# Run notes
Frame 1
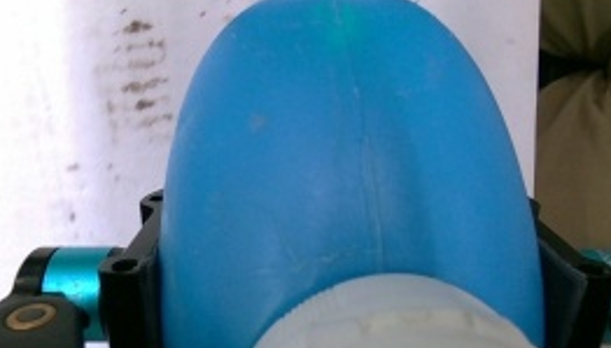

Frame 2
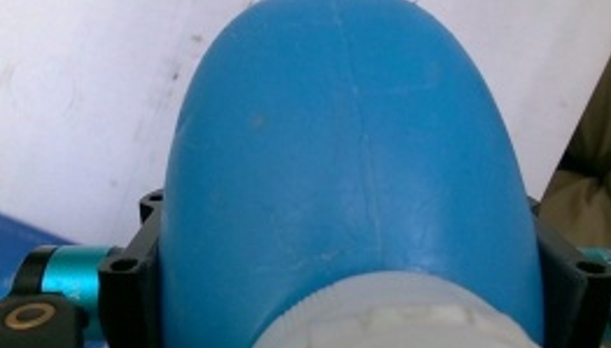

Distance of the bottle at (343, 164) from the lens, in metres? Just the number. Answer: 0.079
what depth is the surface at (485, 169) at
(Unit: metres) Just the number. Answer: 0.087
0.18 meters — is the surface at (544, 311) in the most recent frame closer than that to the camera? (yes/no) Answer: yes
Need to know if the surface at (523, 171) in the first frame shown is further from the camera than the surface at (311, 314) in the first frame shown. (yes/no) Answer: yes
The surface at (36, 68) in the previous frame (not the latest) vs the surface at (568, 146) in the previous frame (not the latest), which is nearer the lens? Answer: surface at (36, 68) in the previous frame (not the latest)
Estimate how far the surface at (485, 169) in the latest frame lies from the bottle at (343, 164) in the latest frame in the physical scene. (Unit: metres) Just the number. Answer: 0.025
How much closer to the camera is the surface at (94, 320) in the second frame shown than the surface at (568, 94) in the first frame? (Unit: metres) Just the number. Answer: 0.393
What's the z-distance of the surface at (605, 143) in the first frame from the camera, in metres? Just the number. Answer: 0.442
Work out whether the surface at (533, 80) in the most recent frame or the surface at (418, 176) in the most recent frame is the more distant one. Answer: surface at (533, 80) in the most recent frame
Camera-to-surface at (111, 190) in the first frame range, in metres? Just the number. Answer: 0.316
